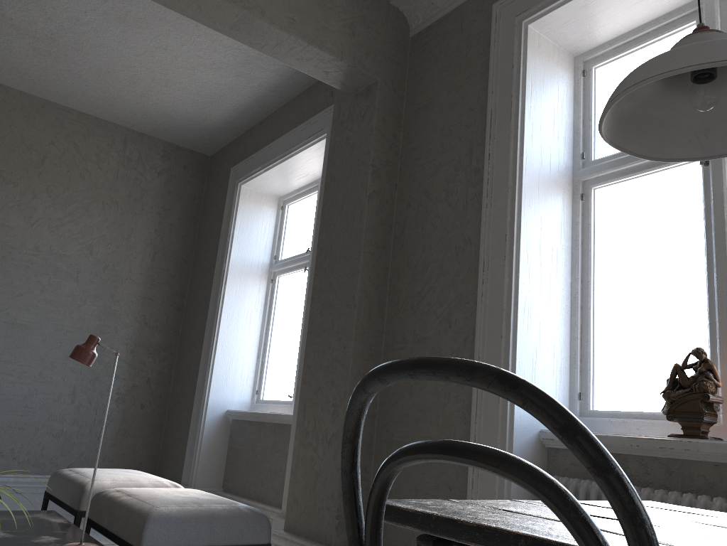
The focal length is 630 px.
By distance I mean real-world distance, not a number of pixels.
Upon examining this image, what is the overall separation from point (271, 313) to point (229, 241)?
2.29ft

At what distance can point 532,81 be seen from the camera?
2946 millimetres

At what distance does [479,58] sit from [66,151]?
3.85m

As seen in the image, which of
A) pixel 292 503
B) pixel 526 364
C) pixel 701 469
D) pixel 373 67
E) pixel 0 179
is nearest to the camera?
pixel 701 469

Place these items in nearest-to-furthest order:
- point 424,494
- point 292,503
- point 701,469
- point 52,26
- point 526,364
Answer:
point 701,469, point 526,364, point 424,494, point 292,503, point 52,26

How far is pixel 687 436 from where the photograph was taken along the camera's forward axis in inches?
86.3

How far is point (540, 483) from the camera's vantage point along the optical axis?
57cm

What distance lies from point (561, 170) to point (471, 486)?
151 cm

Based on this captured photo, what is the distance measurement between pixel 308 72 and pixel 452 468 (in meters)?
2.28

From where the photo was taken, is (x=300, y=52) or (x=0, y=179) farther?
(x=0, y=179)

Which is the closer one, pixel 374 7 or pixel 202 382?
pixel 374 7

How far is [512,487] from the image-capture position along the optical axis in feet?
8.14

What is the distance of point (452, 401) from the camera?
9.31ft

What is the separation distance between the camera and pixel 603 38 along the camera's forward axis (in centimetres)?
304

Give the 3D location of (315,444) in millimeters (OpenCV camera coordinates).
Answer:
(-390, 891, 3266)

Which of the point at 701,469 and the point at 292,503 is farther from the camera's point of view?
the point at 292,503

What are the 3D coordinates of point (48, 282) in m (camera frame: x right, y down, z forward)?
(-2.78, 0.08, 5.12)

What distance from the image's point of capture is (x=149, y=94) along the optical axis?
16.6 feet

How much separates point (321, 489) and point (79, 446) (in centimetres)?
295

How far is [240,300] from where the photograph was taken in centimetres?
521

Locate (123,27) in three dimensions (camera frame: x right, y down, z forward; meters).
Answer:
(-1.78, -1.64, 4.21)

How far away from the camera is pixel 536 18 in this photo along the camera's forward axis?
2.95m

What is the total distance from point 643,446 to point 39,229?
15.9 feet
